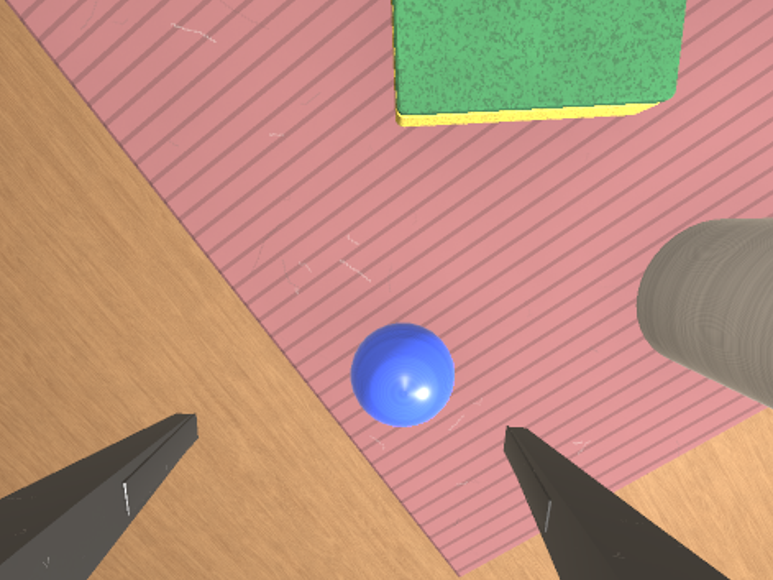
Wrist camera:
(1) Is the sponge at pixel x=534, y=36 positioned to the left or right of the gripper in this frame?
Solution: Right.
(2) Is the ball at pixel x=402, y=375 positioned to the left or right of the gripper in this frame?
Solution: Right.
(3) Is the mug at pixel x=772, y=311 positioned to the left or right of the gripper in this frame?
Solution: Right.
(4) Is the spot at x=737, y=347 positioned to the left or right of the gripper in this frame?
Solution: Right.
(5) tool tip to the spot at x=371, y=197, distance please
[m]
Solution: About 0.107 m.
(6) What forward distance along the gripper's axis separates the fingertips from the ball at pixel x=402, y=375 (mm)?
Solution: About 31 mm.
